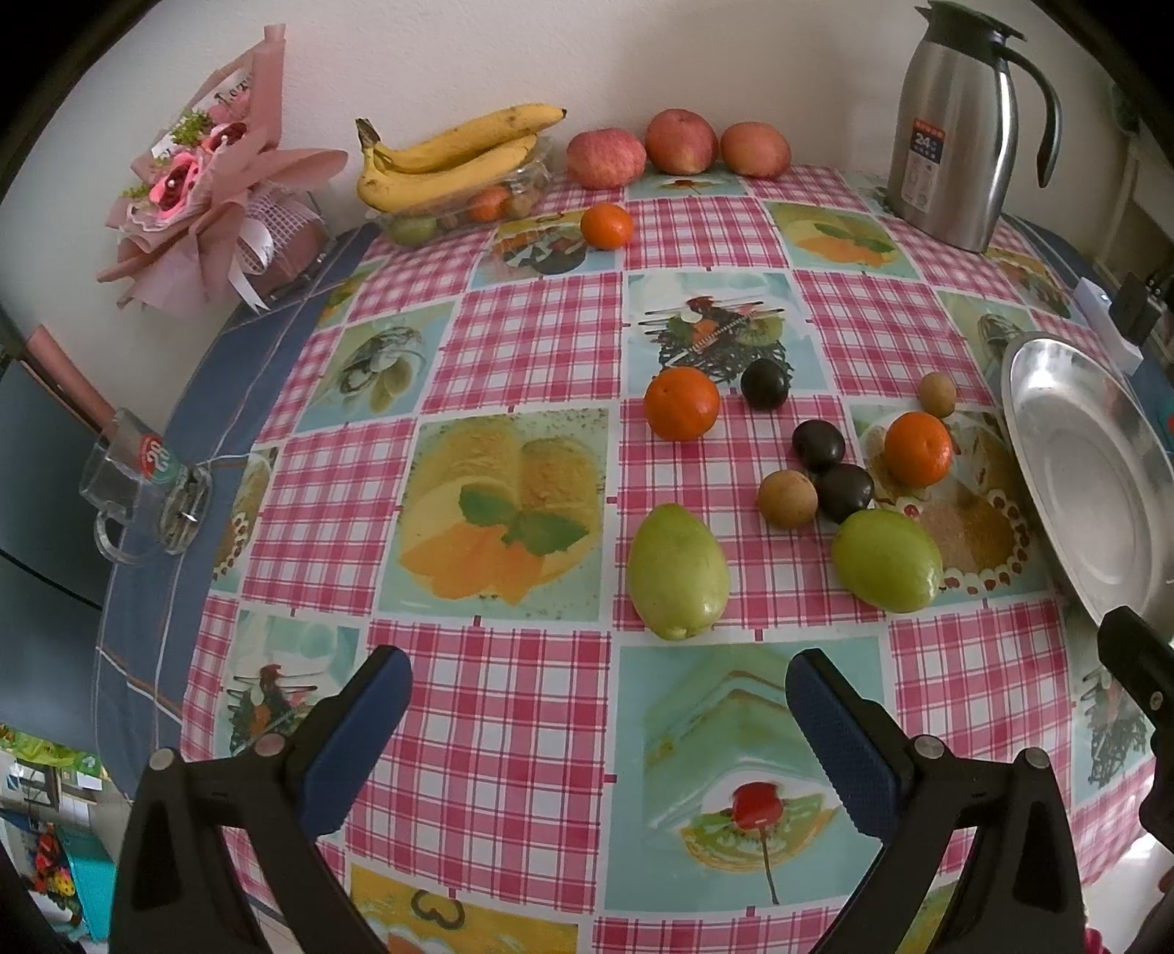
With an aperture of 10 millimeters, is the gripper wide enough for the orange at x=682, y=402?
=> no
Does the green fruit at x=679, y=574 span less than 60 millimeters in width?
=> yes
Using the green fruit at x=679, y=574 as the anchor, which vertical direction in the image is the orange at x=682, y=402? Answer up or down.
=> up
